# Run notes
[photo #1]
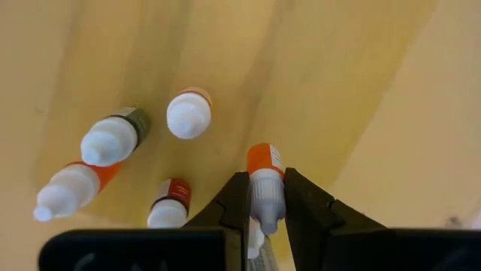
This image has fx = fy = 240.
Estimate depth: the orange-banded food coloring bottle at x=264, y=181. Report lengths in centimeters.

9.1 centimeters

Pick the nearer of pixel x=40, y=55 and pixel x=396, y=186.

pixel x=40, y=55

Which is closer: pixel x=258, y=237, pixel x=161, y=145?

pixel x=258, y=237

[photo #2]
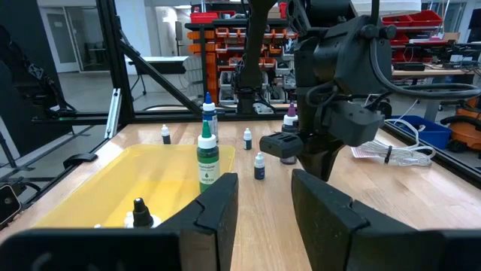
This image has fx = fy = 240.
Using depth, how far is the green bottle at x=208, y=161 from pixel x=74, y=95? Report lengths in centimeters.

415.1 centimeters

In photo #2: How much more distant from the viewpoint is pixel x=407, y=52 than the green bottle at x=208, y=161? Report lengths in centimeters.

271.7 centimeters

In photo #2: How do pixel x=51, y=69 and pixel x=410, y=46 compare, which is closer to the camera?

pixel x=51, y=69

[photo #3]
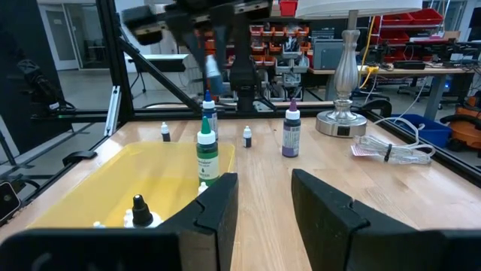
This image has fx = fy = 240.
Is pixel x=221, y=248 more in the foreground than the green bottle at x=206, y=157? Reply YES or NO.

YES

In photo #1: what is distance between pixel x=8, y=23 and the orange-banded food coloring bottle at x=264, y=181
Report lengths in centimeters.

12.9 centimeters

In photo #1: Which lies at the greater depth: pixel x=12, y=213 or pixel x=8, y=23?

pixel x=12, y=213

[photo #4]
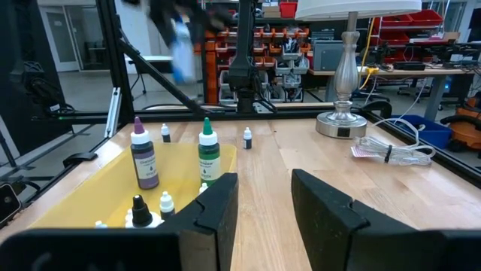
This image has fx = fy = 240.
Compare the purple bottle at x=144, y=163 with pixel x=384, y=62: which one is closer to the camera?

the purple bottle at x=144, y=163

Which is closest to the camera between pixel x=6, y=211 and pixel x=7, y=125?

pixel x=6, y=211

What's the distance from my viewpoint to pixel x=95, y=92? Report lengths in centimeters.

373.7 centimeters

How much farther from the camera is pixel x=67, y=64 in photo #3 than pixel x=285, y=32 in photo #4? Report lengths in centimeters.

261.6 centimeters

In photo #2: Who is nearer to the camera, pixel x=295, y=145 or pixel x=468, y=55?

pixel x=295, y=145

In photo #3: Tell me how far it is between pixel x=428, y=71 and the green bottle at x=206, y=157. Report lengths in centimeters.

260.4 centimeters

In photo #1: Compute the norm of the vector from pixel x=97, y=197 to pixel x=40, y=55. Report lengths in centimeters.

7.6 centimeters

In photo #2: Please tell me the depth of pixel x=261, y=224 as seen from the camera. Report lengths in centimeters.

32.8 centimeters

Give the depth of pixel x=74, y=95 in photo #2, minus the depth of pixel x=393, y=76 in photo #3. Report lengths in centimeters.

138.0 centimeters

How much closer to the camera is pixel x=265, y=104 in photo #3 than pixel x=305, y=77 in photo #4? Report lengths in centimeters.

161.8 centimeters

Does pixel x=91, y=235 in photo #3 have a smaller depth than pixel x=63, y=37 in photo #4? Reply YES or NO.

YES

